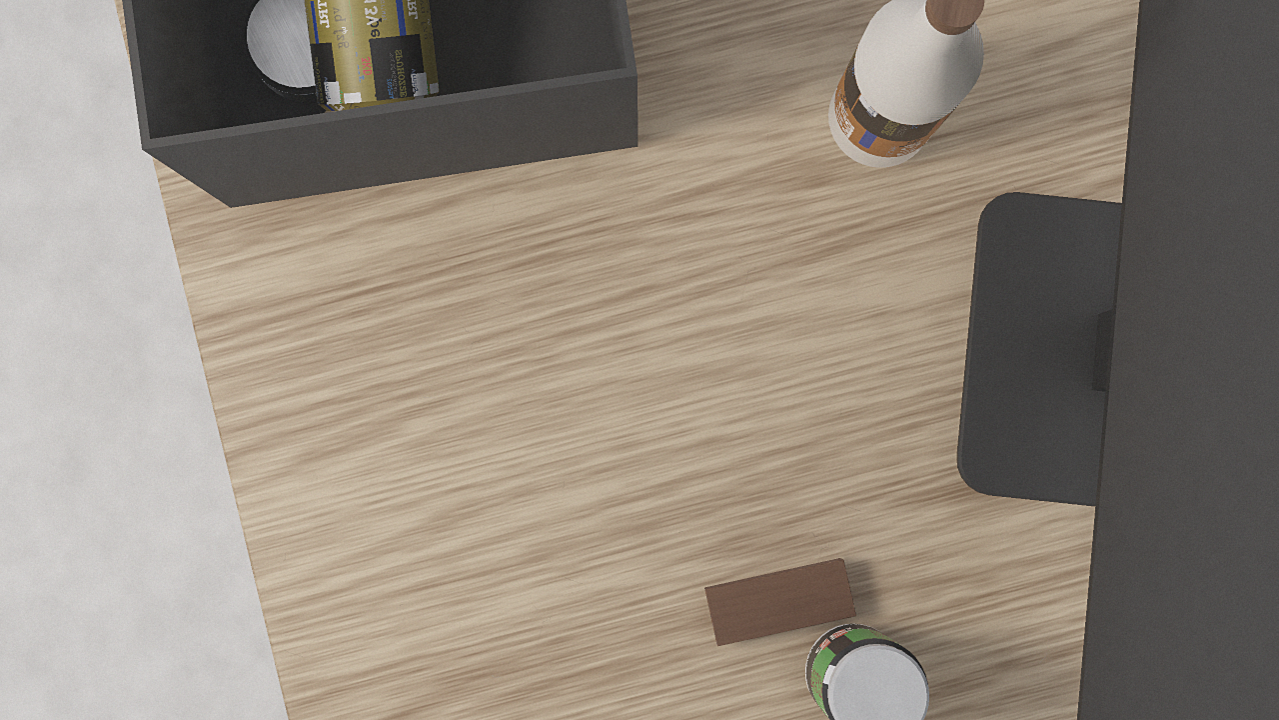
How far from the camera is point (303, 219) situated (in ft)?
4.039

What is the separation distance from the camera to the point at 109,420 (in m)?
2.027

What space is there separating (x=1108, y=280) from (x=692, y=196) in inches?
12.03

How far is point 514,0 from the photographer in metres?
1.239

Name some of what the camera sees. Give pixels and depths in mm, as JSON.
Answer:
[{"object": "block", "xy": [779, 601], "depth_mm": 1189}]

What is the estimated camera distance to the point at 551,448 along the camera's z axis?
1220 mm

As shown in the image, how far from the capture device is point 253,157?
3.538 feet

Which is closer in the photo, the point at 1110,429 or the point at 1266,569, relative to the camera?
the point at 1266,569

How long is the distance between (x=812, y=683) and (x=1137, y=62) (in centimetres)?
47.5

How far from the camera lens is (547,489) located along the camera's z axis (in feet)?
3.995

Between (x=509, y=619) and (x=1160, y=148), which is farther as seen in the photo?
(x=509, y=619)

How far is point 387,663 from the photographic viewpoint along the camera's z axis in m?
1.209

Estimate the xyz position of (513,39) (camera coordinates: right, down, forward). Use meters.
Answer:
(-0.092, -0.234, 1.237)

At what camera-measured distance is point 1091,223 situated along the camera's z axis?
48.06 inches

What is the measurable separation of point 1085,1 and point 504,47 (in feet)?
1.404

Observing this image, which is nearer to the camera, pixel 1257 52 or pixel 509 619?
pixel 1257 52

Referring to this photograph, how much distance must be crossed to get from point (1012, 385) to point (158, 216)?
3.949 ft

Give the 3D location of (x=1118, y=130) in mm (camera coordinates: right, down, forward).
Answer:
(350, -167, 1235)
